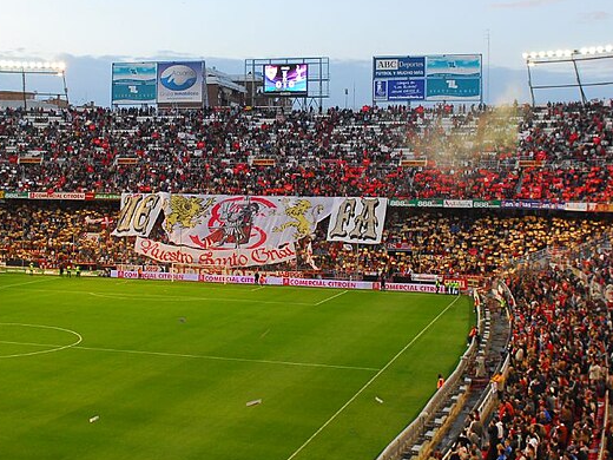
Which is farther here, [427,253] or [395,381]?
[427,253]

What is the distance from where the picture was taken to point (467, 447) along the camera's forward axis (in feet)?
67.9

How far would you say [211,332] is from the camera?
40169 millimetres

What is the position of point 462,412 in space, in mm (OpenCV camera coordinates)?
(4176, 4872, 26781)

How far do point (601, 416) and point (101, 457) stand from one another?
11.2m

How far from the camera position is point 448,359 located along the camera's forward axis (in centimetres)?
3501

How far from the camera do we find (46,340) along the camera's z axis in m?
37.4

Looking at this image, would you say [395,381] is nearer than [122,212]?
Yes

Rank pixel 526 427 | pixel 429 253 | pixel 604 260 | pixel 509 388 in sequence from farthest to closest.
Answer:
pixel 429 253 > pixel 604 260 > pixel 509 388 > pixel 526 427

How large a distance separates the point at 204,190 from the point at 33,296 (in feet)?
67.1

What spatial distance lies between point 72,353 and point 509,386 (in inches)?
634

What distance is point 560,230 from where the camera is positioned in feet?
201

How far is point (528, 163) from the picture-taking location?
6747cm

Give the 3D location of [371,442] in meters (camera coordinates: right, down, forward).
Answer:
(1.59, 5.21, 24.43)

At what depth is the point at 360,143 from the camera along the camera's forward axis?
245ft

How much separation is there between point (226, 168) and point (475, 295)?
2653 centimetres

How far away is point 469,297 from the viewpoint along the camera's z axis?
53443mm

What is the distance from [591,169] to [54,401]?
4535cm

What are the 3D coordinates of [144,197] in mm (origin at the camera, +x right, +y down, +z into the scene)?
(-11292, -2253, 67049)

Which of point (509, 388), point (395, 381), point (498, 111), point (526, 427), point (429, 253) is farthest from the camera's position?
point (498, 111)

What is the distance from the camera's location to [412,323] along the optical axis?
142 feet

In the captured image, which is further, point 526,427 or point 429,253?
point 429,253

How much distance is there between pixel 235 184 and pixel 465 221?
635 inches
